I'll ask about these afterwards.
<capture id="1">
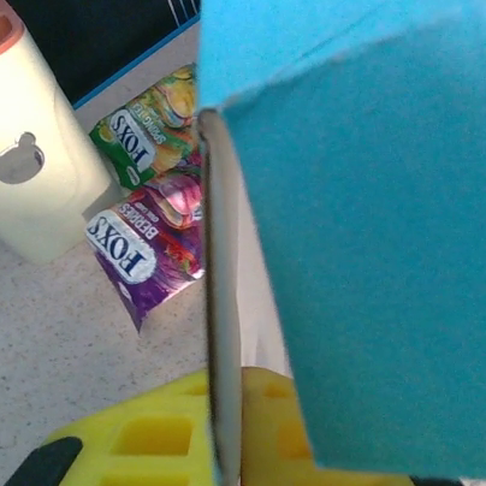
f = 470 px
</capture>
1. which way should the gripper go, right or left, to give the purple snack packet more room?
right
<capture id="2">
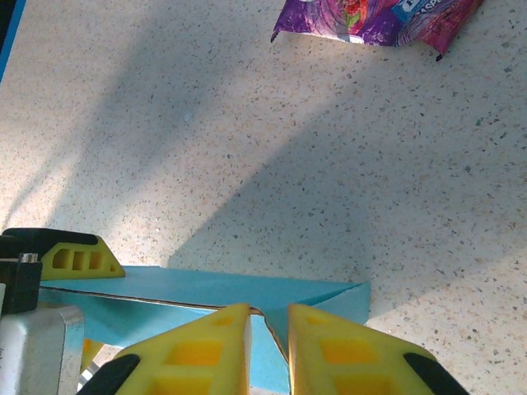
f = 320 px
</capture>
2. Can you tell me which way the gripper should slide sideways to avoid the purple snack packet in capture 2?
left
